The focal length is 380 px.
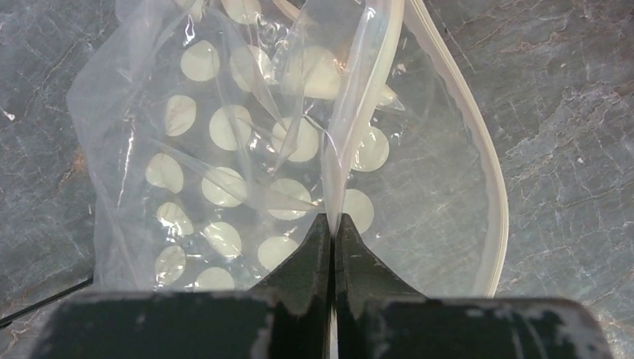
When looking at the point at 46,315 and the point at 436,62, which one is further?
the point at 46,315

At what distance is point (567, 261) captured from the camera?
29.6cm

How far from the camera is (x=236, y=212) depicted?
0.984 ft

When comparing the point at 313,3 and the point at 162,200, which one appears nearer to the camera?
the point at 313,3

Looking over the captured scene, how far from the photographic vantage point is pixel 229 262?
0.308 m

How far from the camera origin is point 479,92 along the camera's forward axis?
0.900 ft

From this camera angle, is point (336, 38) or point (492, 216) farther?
point (492, 216)

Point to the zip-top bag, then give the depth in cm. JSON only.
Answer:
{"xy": [224, 139], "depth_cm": 29.2}

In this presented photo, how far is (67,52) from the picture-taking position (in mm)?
274

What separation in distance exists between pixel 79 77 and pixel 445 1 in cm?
26.8

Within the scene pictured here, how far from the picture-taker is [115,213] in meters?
0.299

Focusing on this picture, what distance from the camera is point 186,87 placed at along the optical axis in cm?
28.9

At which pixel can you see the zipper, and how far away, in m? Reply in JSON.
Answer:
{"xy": [500, 195], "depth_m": 0.288}

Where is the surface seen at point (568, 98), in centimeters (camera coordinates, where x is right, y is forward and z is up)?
(19.1, 27.4, 6.2)

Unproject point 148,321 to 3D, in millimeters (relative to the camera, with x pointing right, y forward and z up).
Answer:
(-14, 33, -12)

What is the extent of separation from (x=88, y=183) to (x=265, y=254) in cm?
14.2

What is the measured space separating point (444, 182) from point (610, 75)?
0.149 m

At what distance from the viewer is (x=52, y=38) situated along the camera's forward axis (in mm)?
273

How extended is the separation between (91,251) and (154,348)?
315 millimetres
